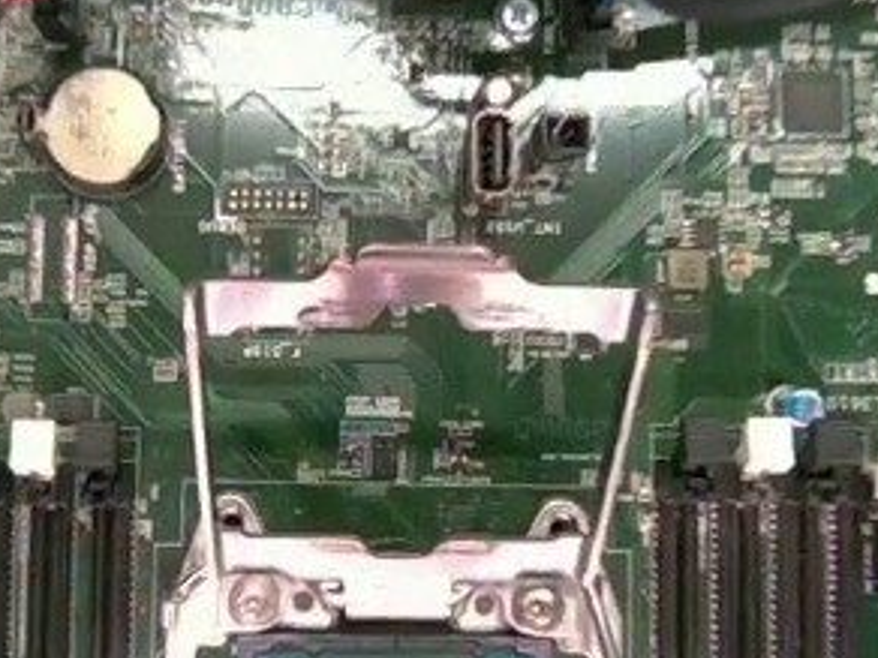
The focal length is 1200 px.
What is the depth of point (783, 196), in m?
0.206
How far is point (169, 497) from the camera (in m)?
0.201
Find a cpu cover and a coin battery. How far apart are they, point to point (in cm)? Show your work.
Cpu cover: at (416, 304), depth ~ 19.6 cm
Coin battery: at (103, 130), depth ~ 20.0 cm
Gap in the image plane ~ 6.0 cm
Depth gap = 20.0 - 19.6 = 0.4 cm
Distance = sqrt(gap in the image plane**2 + depth gap**2) = sqrt(6.0**2 + 0.4**2) = 6.0 cm
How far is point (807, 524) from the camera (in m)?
0.197
